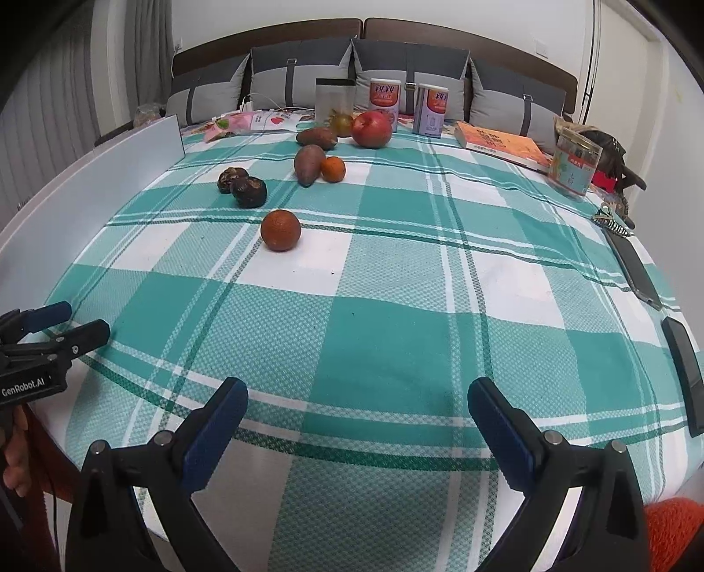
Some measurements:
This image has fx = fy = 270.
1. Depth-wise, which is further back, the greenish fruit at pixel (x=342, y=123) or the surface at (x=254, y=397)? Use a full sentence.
As for the greenish fruit at pixel (x=342, y=123) and the surface at (x=254, y=397), the farther away is the greenish fruit at pixel (x=342, y=123).
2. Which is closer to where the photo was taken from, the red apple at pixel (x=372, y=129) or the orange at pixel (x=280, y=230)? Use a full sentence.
In the depth comparison of the red apple at pixel (x=372, y=129) and the orange at pixel (x=280, y=230), the closer one is the orange.
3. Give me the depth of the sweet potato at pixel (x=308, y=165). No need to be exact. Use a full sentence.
The distance between the camera and the sweet potato at pixel (x=308, y=165) comes out to 277mm.
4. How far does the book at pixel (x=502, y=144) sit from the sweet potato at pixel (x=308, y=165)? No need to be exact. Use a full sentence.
From the sweet potato at pixel (x=308, y=165) to the book at pixel (x=502, y=144) it is 438mm.
